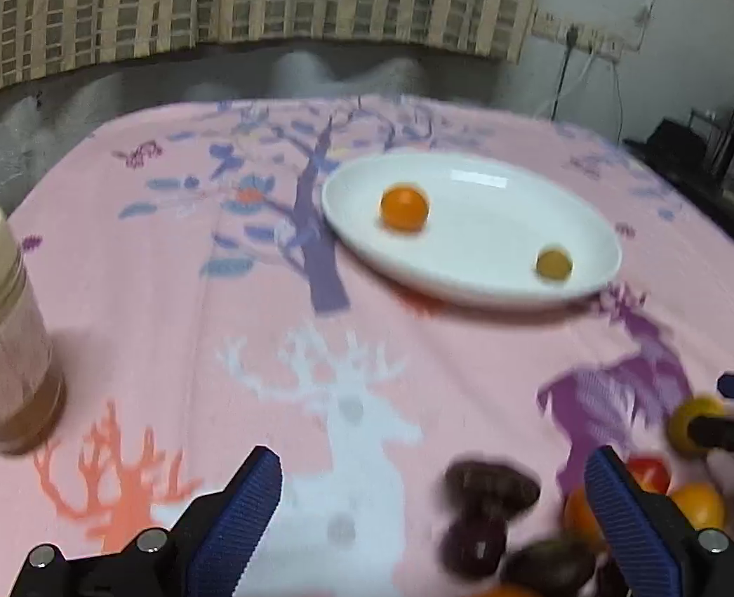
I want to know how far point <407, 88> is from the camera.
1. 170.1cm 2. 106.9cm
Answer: 2. 106.9cm
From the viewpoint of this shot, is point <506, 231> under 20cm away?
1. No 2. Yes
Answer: 1. No
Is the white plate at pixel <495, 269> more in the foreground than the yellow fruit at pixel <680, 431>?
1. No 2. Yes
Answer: 1. No
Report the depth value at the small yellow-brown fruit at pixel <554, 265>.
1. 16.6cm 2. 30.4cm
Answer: 2. 30.4cm
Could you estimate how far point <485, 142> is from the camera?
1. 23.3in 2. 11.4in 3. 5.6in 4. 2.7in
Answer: 1. 23.3in
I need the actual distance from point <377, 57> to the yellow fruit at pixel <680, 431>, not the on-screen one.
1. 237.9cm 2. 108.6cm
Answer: 2. 108.6cm
